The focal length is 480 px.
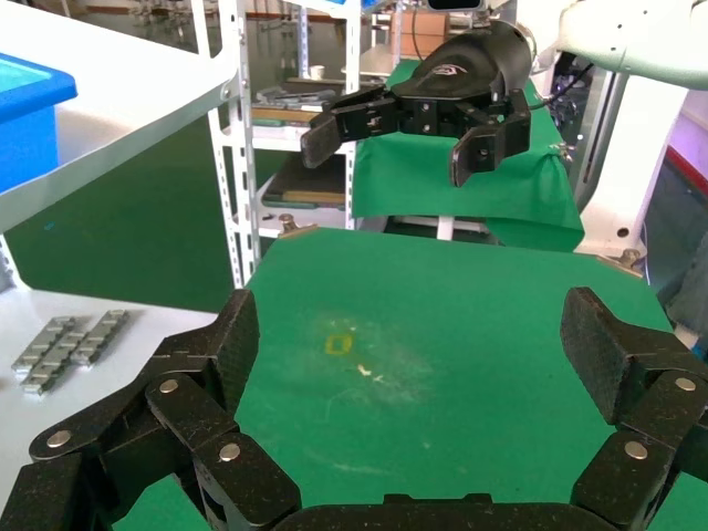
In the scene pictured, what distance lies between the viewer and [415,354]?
1.931 feet

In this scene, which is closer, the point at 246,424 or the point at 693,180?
the point at 246,424

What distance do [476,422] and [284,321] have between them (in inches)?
10.69

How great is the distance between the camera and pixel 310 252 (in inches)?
30.38

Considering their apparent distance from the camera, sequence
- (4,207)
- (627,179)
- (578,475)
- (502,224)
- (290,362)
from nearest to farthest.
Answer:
1. (4,207)
2. (578,475)
3. (290,362)
4. (502,224)
5. (627,179)

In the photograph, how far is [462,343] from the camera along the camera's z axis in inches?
23.97

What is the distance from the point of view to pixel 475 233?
1.537 meters

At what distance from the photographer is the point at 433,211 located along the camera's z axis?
1.445 m

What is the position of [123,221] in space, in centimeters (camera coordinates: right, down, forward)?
(-117.7, -22.3, 251.0)

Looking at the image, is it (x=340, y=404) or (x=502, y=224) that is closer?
(x=340, y=404)

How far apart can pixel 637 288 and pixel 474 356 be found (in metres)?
0.328

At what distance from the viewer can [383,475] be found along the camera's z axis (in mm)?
454

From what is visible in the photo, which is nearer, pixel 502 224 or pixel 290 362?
pixel 290 362

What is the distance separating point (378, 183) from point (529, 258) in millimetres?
714

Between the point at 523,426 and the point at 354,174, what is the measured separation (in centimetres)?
105.2

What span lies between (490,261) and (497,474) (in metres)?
0.385

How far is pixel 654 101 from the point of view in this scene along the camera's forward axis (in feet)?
5.354

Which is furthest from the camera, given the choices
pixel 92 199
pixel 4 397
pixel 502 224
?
pixel 92 199

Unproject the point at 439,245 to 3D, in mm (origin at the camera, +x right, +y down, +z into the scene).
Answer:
(145, -34, 805)

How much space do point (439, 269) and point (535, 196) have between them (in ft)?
2.510

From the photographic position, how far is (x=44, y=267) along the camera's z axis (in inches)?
85.36

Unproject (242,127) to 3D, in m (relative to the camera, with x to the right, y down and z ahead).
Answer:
(-0.153, -0.191, 0.676)

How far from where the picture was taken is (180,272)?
2161 mm
